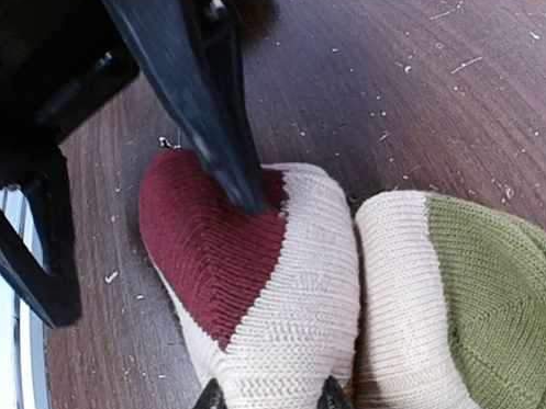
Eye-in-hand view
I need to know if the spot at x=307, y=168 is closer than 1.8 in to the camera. No.
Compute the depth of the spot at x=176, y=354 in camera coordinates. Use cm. Around 13.4 cm.
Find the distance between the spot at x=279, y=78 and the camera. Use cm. The camera is 17.8 cm from the spot at x=279, y=78.
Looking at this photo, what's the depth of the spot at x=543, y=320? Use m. Estimated at 0.082 m.
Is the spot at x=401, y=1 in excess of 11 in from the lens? No.
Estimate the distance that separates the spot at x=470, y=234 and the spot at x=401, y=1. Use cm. My estimate is 14.2 cm.
